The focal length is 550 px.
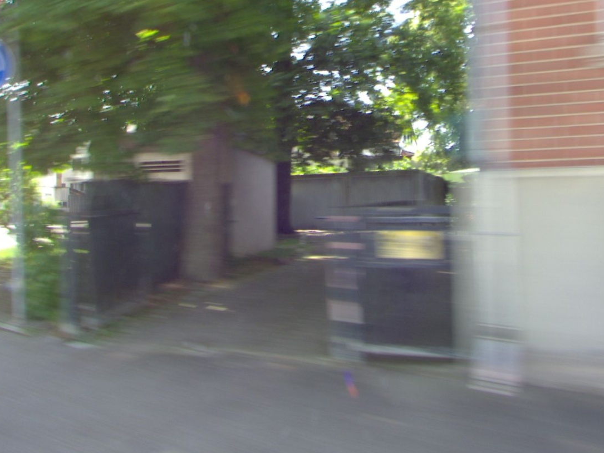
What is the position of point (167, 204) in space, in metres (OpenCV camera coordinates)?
(-1.90, -0.30, 7.66)

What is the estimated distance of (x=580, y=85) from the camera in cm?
384

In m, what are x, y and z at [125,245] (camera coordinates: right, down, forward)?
(-2.06, 0.21, 6.35)

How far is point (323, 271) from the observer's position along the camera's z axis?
929 cm

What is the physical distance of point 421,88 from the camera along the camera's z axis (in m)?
19.1

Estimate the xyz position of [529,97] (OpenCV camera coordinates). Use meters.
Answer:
(1.63, -0.89, 3.94)

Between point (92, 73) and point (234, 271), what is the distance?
360cm

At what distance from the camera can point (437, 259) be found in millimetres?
4331

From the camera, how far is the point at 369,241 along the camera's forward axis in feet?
16.1

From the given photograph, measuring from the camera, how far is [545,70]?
3912mm

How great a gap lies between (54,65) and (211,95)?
1990 mm

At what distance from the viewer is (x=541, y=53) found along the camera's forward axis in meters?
3.93

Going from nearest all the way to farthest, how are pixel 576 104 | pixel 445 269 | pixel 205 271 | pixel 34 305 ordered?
1. pixel 576 104
2. pixel 445 269
3. pixel 34 305
4. pixel 205 271

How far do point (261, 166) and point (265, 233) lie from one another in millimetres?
1549

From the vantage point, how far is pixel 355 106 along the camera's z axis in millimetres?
17245

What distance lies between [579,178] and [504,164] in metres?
0.49

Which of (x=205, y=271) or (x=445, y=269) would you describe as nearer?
(x=445, y=269)

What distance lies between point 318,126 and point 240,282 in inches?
435

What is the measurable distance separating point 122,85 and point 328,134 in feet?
39.3

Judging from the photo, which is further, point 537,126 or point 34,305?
point 34,305

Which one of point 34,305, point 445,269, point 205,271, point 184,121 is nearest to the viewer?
point 445,269

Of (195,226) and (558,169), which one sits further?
(195,226)

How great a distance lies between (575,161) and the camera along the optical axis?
12.7ft
